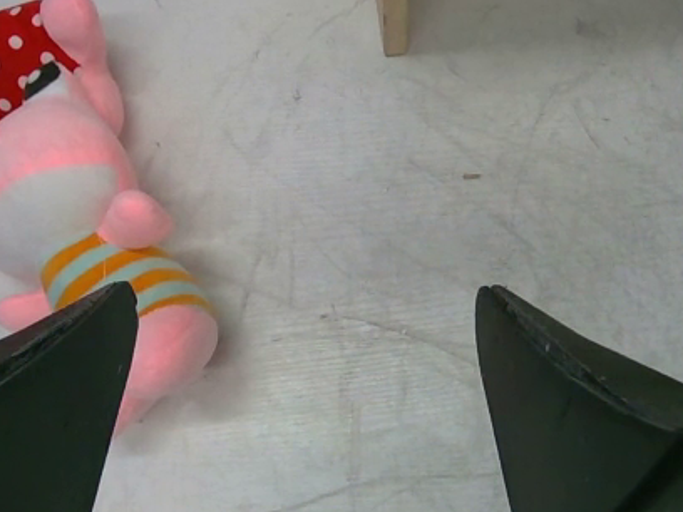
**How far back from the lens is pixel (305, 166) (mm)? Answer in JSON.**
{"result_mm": 411}

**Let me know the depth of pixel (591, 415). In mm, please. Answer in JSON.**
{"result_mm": 86}

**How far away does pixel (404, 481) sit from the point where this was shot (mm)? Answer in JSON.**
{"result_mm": 355}

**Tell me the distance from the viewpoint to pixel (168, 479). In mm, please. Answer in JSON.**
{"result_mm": 364}

